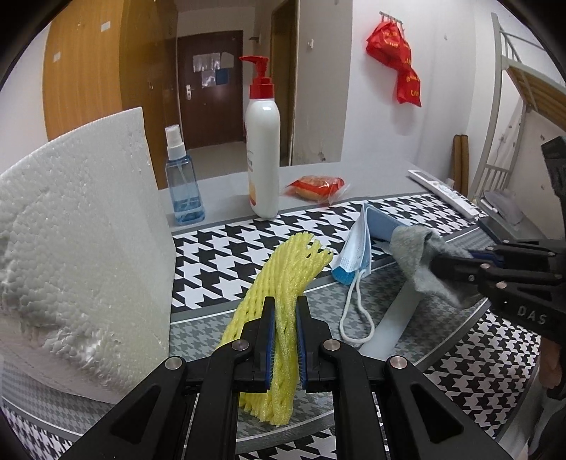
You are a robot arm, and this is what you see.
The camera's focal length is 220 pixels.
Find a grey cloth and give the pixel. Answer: (417, 261)
